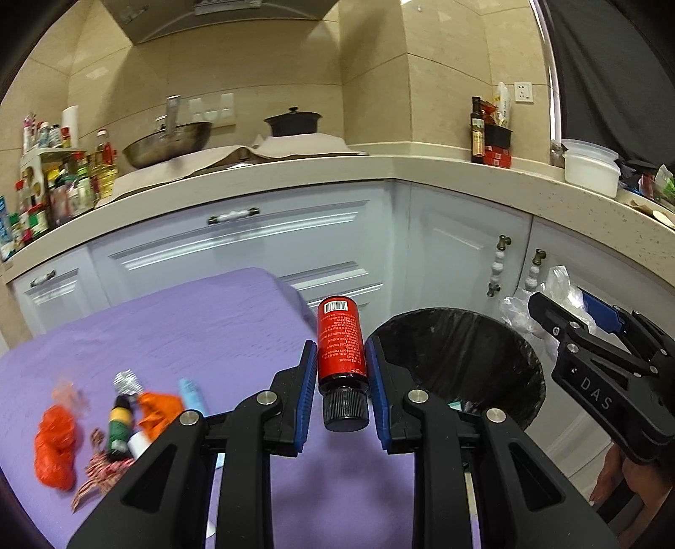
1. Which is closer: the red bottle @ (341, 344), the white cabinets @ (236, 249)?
red bottle
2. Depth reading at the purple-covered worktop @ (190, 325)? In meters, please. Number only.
0.288
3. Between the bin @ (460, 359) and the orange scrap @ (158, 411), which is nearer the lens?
orange scrap
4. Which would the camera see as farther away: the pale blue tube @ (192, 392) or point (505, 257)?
point (505, 257)
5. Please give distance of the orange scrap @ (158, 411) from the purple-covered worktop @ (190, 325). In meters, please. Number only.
0.162
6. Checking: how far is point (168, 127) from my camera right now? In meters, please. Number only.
0.451
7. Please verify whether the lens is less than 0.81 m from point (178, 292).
Yes.
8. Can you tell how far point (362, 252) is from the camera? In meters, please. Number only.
0.710
